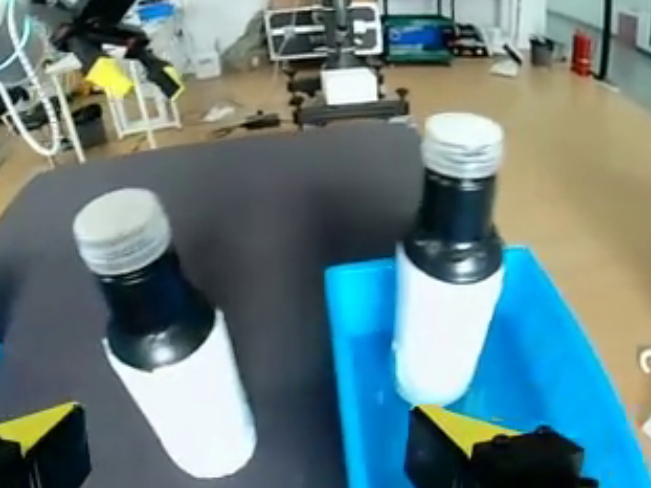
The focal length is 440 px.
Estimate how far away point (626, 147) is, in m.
2.029
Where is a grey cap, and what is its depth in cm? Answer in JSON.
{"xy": [120, 229], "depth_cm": 17.2}
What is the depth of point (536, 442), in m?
0.070
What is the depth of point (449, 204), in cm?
20.6
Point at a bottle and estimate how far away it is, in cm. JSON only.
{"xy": [168, 342], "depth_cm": 20.3}
